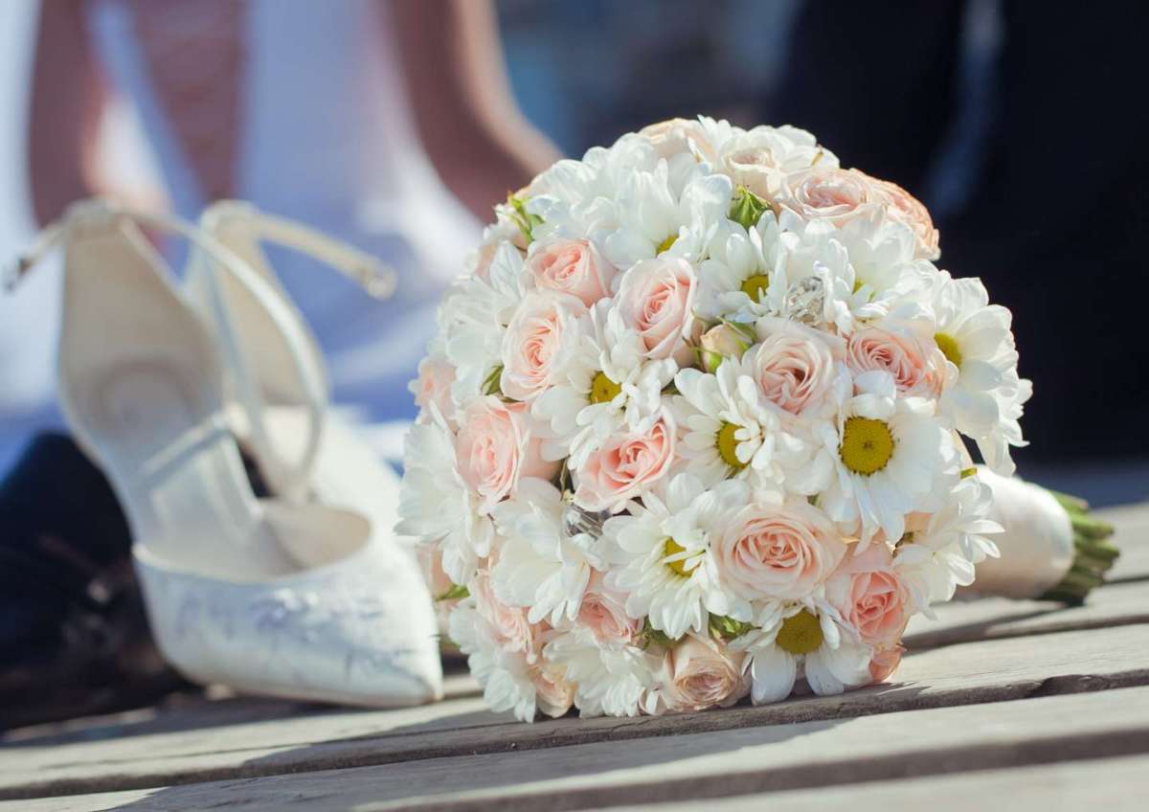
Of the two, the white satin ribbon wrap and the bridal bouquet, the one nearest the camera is the bridal bouquet.
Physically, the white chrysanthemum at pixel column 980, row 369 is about 0.066 m in length.
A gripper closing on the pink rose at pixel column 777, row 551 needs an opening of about 0.040 m.
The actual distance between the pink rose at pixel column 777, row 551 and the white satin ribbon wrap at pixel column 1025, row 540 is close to 0.173 m.
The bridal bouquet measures 0.203 m across.
